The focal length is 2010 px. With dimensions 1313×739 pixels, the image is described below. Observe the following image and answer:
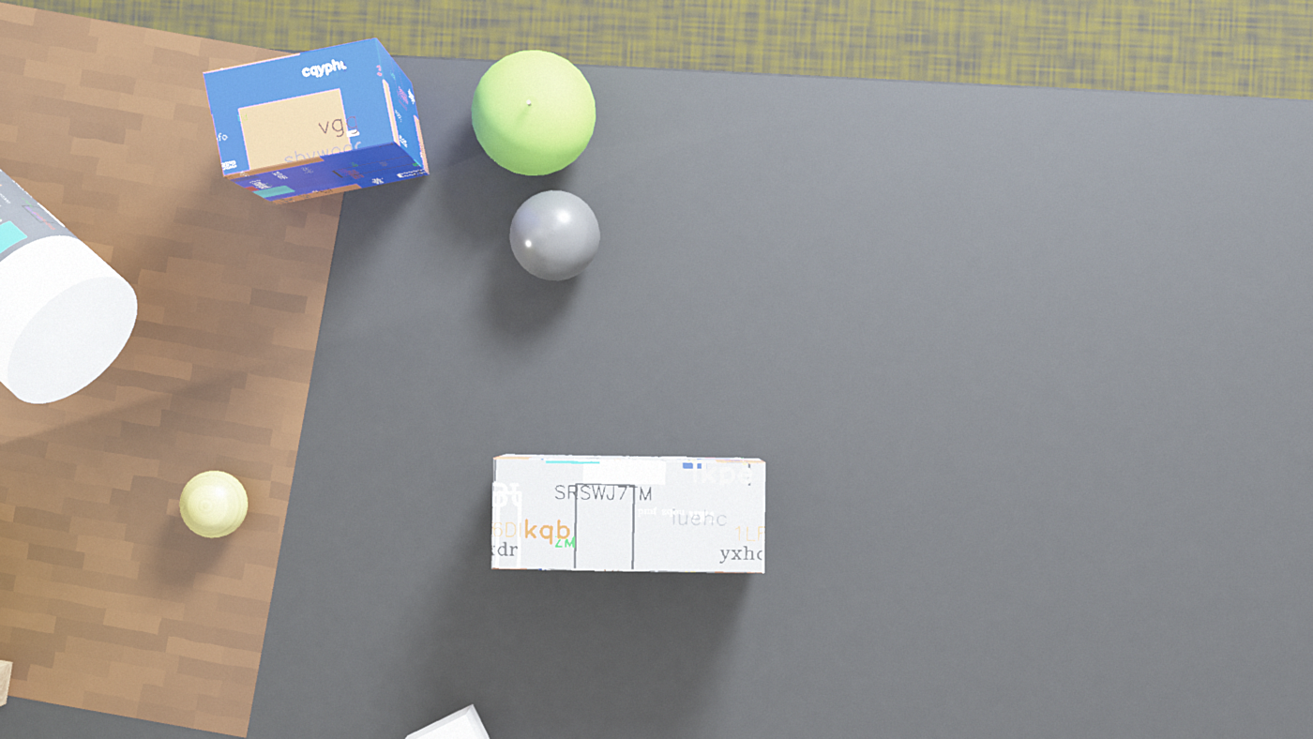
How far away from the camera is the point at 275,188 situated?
1247 millimetres

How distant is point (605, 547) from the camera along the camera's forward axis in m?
1.217

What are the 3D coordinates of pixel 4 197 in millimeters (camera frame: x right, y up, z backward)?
(-371, 98, -1143)

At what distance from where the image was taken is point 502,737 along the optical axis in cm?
131.2

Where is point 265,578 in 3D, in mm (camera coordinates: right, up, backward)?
(-255, -136, -1314)

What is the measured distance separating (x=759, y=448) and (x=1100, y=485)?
224 mm

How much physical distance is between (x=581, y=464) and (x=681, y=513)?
0.220ft

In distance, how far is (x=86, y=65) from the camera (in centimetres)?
132.2

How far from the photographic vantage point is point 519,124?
1.249 meters

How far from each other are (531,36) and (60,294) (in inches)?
40.97

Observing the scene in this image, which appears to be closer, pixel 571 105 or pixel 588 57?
pixel 571 105

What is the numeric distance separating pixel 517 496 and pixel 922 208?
332mm

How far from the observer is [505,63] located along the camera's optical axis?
1262 millimetres

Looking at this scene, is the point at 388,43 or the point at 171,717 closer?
the point at 171,717

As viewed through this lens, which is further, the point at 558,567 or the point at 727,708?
the point at 727,708

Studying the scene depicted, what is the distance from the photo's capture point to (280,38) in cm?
207.9

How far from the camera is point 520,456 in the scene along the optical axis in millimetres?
1273

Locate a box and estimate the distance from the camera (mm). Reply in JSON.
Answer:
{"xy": [628, 513], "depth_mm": 1218}
